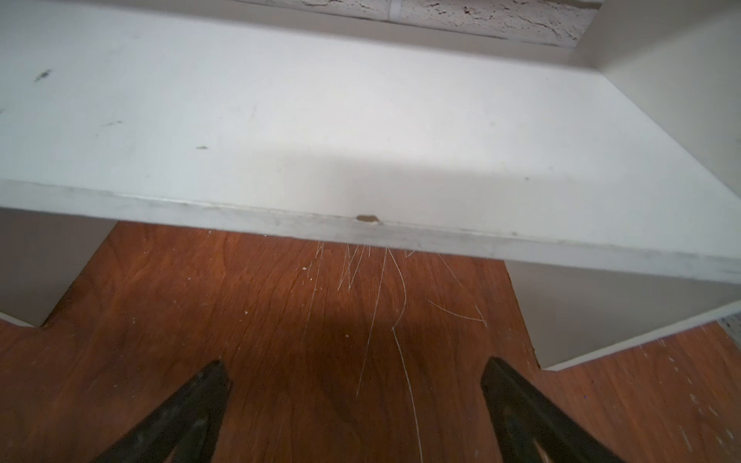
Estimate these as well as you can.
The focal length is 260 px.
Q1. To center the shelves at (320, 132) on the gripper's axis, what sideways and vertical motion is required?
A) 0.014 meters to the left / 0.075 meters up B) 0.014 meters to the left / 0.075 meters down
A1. A

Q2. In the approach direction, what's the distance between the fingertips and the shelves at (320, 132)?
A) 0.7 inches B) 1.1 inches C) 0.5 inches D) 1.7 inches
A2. B

